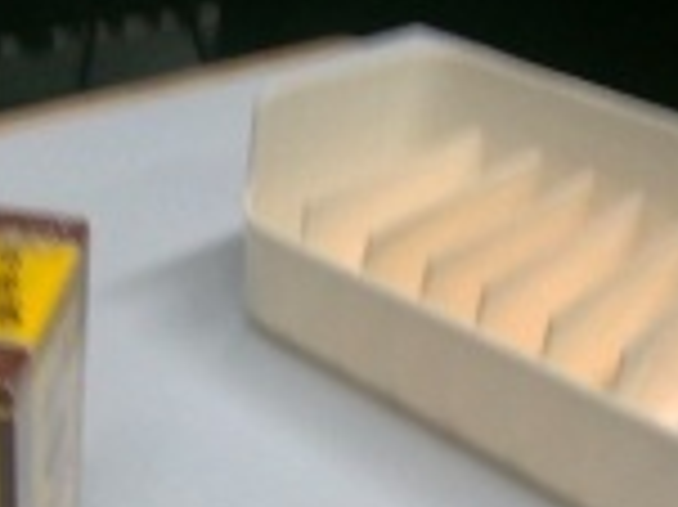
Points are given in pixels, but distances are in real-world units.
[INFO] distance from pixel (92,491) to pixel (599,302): 182 mm
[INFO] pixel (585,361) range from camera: 341 mm
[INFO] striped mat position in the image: no striped mat visible
